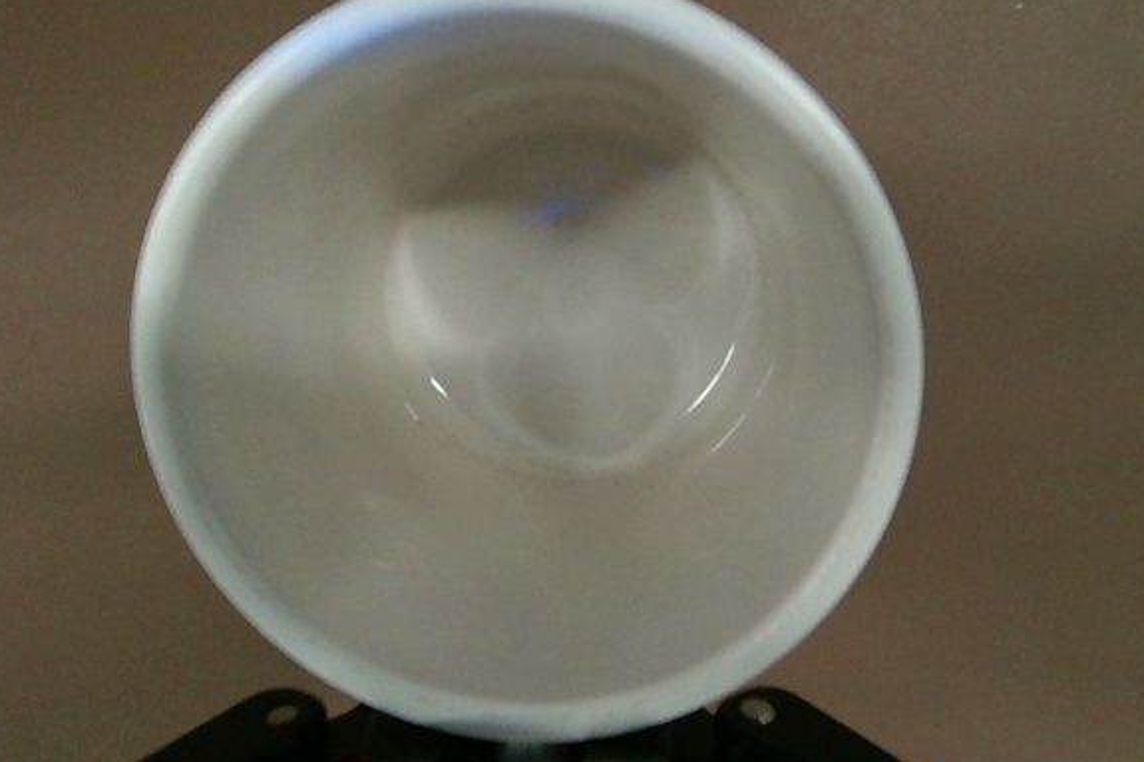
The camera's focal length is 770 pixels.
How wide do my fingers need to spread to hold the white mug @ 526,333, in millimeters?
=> 110
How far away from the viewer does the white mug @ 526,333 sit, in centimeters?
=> 18.4
